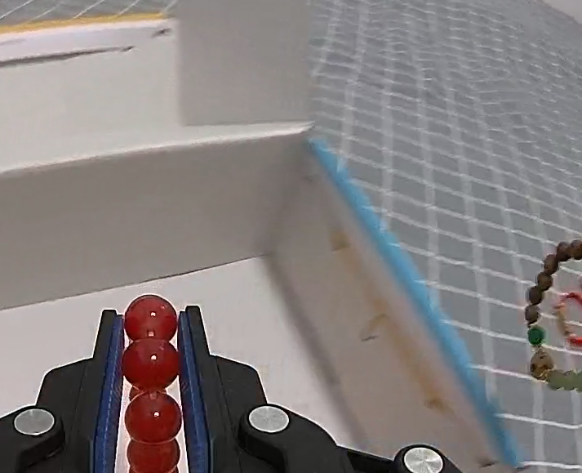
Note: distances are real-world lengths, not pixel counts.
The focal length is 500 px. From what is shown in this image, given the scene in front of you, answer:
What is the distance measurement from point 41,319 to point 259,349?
0.148 m

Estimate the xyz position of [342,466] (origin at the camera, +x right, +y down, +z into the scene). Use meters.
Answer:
(0.010, 0.035, 0.071)

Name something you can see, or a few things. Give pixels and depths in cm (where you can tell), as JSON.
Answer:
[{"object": "open white box", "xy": [22, 195], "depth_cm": 23.3}, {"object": "red bracelet", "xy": [152, 391]}]

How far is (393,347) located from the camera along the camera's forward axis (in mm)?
272

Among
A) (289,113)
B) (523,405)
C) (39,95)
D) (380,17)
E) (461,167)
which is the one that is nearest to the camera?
(289,113)

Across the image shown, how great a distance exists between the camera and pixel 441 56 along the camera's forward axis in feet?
2.647

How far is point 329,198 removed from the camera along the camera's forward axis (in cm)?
29.9

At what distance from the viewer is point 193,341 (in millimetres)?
107

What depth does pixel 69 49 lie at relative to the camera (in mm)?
415

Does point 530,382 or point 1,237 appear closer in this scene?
point 1,237

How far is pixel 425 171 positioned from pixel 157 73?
1.007 feet

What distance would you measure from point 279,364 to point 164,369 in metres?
0.231

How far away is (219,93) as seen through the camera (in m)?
0.415

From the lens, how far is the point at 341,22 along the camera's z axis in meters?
0.803

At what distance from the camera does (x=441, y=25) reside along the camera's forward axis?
89.5 cm

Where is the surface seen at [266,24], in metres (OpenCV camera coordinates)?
(-0.011, -0.146, 0.329)

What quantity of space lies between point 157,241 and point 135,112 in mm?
202

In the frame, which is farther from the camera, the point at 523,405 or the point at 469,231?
the point at 469,231
